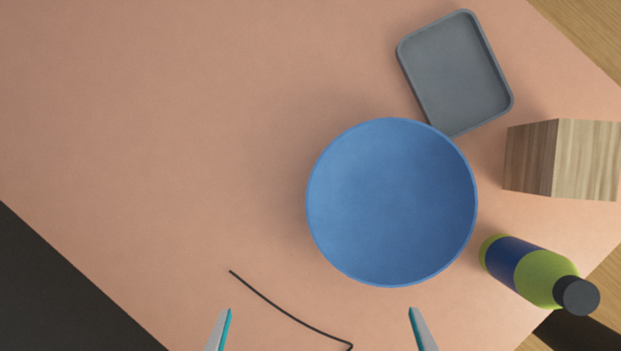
> how far away is the block at 564,159 from the spot at pixel 239,169
(Unit: millimetres) A rough figure will do.
333
> distance from camera to the tray at 454,74? (Unit: millimetres) A rough figure will do.
382
> How far from the camera would you say the spot at pixel 239,169 is? (Unit: millimetres) A rough figure will do.
397
> Tell me how far into the scene the block at 564,159 sits, measured from the camera. (Unit: millimetres) A rough figure will do.
304
> How far off is the bowl at 391,202 from whoever took this picture? (Unit: millimetres) A rough figure will do.
390
> What's the depth of the spot at pixel 512,319 in this frame? (Unit: millimetres) A rough figure will do.
396
